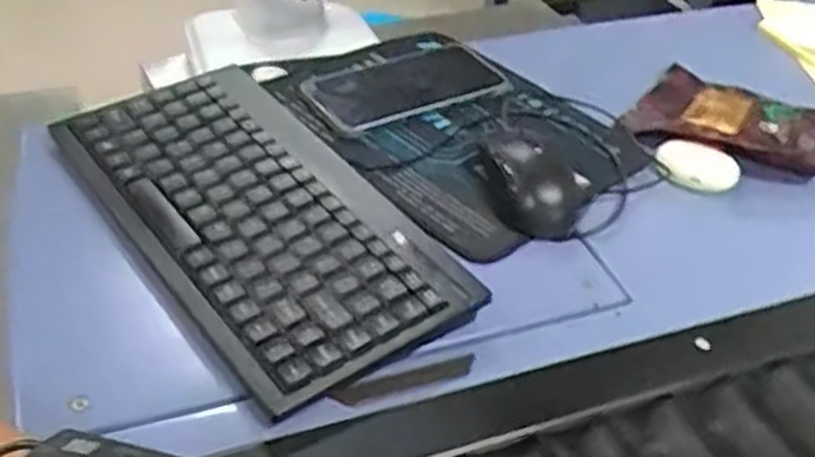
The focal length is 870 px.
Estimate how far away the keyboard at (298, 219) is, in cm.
54.6
